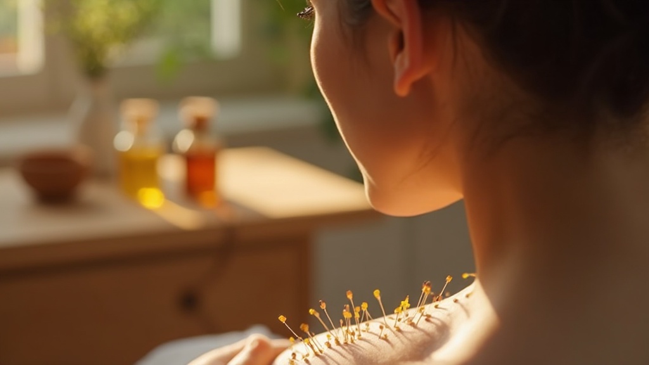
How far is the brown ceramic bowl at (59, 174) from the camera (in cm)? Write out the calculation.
Opposite edges: (18, 169), (90, 169)
Real span ≈ 13.1 cm
Span in pixels = 90 − 18 = 72 px
Focal length ≈ 1100 px
Distance from the camera = focal length × real span / span in pixels = 1100 × 13.1 / 72 = 200.1 cm
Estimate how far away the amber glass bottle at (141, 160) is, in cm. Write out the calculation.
Opposite edges: (142, 98), (142, 206)
Real span ≈ 20.2 cm
Span in pixels = 206 − 98 = 108 px
Distance from the camera = focal length × real span / span in pixels = 1100 × 20.2 / 108 = 205.7 cm
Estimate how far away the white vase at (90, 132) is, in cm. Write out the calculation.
Opposite edges: (86, 80), (106, 176)
Real span ≈ 19.5 cm
Span in pixels = √((106 − 86)² + (176 − 80)²) = 98 px
Distance from the camera = focal length × real span / span in pixels = 1100 × 19.5 / 98 = 218.9 cm
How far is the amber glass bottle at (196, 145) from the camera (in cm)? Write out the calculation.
Opposite edges: (201, 96), (201, 206)
Real span ≈ 20.3 cm
Span in pixels = 206 − 96 = 110 px
Distance from the camera = focal length × real span / span in pixels = 1100 × 20.3 / 110 = 203.0 cm
